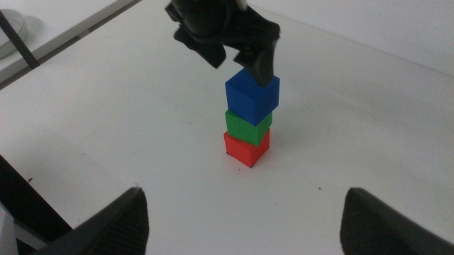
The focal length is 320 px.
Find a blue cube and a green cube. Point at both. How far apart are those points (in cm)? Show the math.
Blue cube: pixel (252, 100), depth ≈ 38.1 cm
Green cube: pixel (248, 133), depth ≈ 44.2 cm
Gap in the image plane ≈ 4.1 cm
Depth gap = 44.2 − 38.1 = 6.1 cm
Total distance = √(gap in the image plane² + depth gap²) = √(4.1² + 6.1²) = 7.3 cm
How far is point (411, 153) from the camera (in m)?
0.490
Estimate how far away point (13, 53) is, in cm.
70.6
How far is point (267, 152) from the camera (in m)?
0.509
